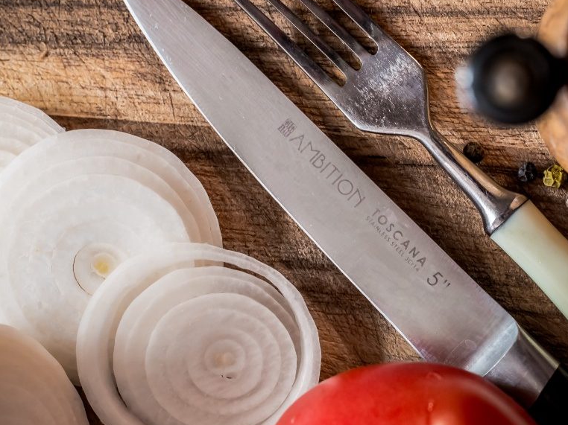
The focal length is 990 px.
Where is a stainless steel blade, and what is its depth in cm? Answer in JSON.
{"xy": [321, 187], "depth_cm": 22.0}
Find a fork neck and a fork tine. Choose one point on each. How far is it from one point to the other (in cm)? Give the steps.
Fork neck: at (473, 181), depth ≈ 21.8 cm
Fork tine: at (269, 27), depth ≈ 22.4 cm
Difference across the image ≈ 5.8 cm
Depth difference = 22.4 − 21.8 = 0.6 cm
Distance = √(difference across the image² + depth difference²) = √(5.8² + 0.6²) = 5.8 cm
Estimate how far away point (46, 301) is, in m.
0.221
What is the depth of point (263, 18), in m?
0.225
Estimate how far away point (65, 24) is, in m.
0.233
